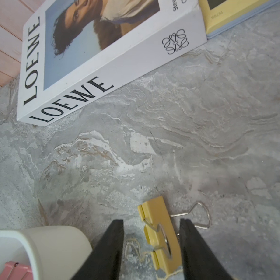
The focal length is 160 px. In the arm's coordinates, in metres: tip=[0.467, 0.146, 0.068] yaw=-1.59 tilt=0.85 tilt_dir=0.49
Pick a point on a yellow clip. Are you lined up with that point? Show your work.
Yellow clip: pixel (164, 242)
Where the gripper would land if it went straight down: (181, 213)
Offset right in the image ~ -0.009 m
Offset up in the image ~ -0.019 m
Image right, in the arm's axes = (cos(yaw), sin(yaw)) = (cos(-1.59), sin(-1.59)) = (-0.019, -1.000)
Image up, in the arm's axes = (-sin(yaw), cos(yaw)) = (1.000, -0.019)
Move = offset right * image right + offset up * image up = -0.009 * (-0.019, -1.000) + (-0.019) * (1.000, -0.019) = (-0.019, 0.009) m
New position = tip + move = (0.467, 0.146) + (-0.019, 0.009) = (0.448, 0.155) m
Distance to move = sqrt((-0.019)**2 + 0.009**2) = 0.021 m
Lined up (within 0.02 m)? 0.021 >= 0.02, so no
